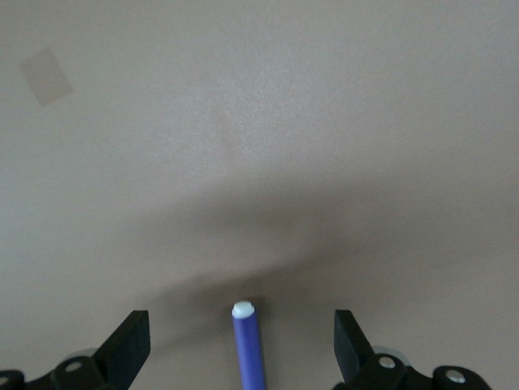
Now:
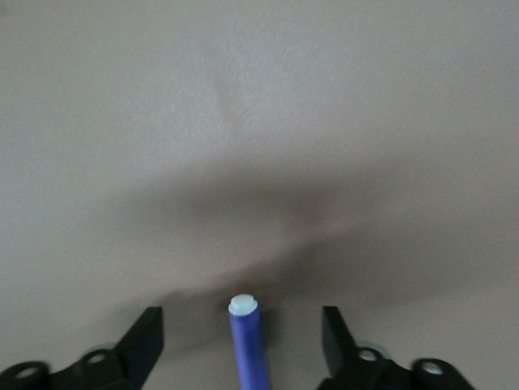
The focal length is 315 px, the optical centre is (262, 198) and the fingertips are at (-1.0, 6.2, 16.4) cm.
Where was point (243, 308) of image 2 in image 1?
[244, 312]
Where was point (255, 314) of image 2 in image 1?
[254, 317]
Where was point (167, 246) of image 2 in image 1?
[176, 256]
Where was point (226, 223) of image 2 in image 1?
[228, 237]
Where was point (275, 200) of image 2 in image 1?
[271, 218]
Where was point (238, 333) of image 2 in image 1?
[240, 333]
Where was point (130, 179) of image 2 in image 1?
[145, 203]
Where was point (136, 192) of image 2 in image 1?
[150, 214]
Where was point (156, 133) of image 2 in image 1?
[165, 165]
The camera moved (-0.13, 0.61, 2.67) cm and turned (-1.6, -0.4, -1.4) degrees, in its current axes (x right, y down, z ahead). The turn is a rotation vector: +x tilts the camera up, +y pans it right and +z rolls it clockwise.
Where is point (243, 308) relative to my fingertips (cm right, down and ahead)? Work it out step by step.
Match in image 1: (244, 312)
Lens distortion: small
Without the rotation = (244, 312) rotated by (1.6, 0.4, 1.4) degrees = (244, 302)
Shift in y = 302 - 308 = -6 px, too small to triangulate
Depth: about 14.9 cm
Right of the camera = (x - centre x) * depth / focal length = (243 - 262) * 14.9 / 315 = -0.9 cm
Down from the camera = (y - centre y) * depth / focal length = (308 - 198) * 14.9 / 315 = 5.2 cm
From the fingertips = (right, down, depth) - fingertips = (-0.9, 5.2, 14.9) - (-1.0, 6.2, 16.4) = (0.1, -1.0, -1.5) cm
Would the fingertips close on that exact spot? maybe
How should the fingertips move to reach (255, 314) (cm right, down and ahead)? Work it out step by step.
Match in image 1: (254, 317)
Lens distortion: small
Without the rotation = (254, 317) rotated by (1.6, 0.4, 1.4) degrees = (254, 307)
Shift in y = 307 - 314 = -7 px, too small to triangulate
Depth: about 15.1 cm
Right of the camera = (x - centre x) * depth / focal length = (255 - 262) * 15.1 / 315 = -0.3 cm
Down from the camera = (y - centre y) * depth / focal length = (314 - 198) * 15.1 / 315 = 5.6 cm
From the fingertips = (right, down, depth) - fingertips = (-0.3, 5.6, 15.1) - (-1.0, 6.2, 16.4) = (0.7, -0.6, -1.3) cm
Would the fingertips close on that exact spot? yes
